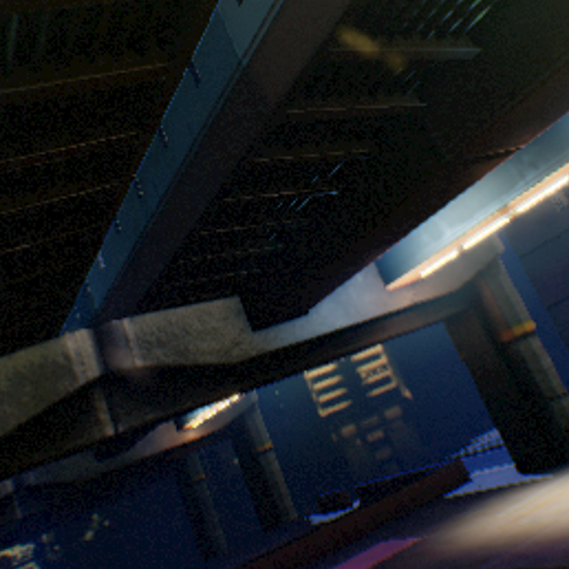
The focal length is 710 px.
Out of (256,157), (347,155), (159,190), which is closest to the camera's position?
(256,157)

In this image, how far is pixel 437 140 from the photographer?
1358cm

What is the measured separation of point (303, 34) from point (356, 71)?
75.5 inches

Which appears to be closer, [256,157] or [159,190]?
[256,157]

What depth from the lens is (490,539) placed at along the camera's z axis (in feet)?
65.7

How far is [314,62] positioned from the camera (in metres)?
10.8

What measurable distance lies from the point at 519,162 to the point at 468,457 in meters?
29.5

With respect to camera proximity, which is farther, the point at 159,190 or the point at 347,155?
the point at 159,190

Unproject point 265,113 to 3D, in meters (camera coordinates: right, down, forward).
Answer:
(-0.34, -3.08, 12.11)

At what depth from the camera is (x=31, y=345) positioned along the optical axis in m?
19.5

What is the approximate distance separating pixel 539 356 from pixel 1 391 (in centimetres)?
1914

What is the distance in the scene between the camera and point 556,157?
17.8 m

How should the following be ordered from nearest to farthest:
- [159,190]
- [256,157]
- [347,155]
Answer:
[256,157] → [347,155] → [159,190]

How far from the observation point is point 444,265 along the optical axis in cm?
2652

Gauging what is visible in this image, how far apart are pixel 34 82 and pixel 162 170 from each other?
816 centimetres

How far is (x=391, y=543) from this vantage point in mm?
25332

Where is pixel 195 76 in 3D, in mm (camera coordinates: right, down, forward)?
(-1840, -4335, 13904)

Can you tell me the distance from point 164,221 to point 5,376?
20.2 feet

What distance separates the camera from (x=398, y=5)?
10.5m

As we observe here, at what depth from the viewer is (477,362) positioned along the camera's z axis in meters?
28.6

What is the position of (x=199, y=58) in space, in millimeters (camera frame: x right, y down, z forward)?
(-1720, -4616, 13627)

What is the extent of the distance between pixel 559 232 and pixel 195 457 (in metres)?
38.0
